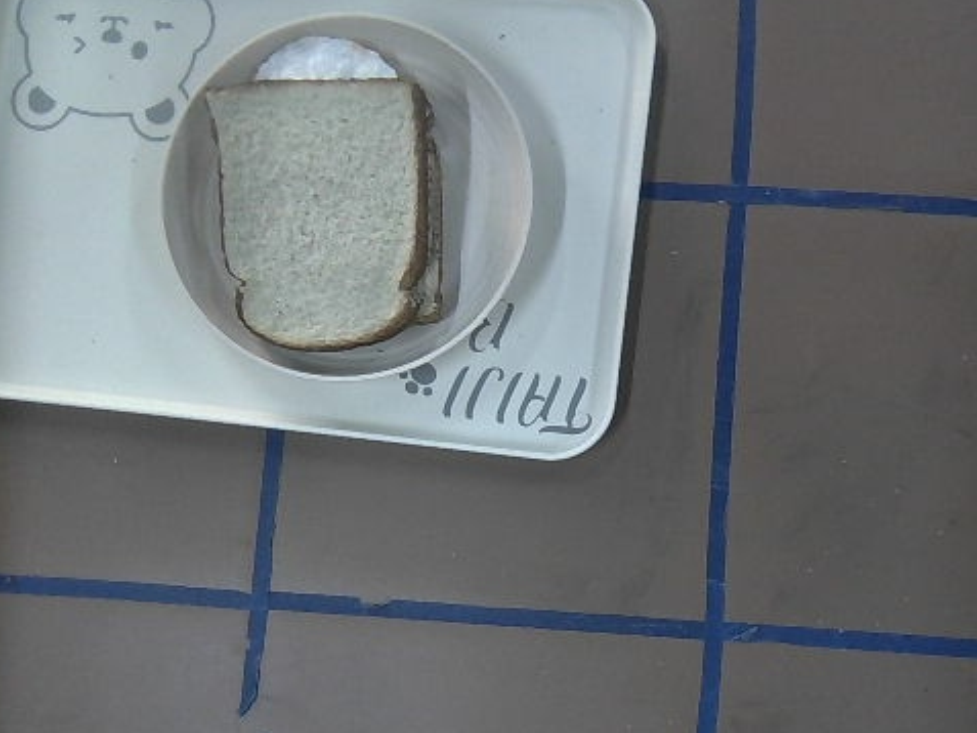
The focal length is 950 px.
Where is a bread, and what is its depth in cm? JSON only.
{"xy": [328, 170], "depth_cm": 48.4}
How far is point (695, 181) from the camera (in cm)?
52.3
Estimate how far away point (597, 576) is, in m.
0.508
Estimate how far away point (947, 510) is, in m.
0.505
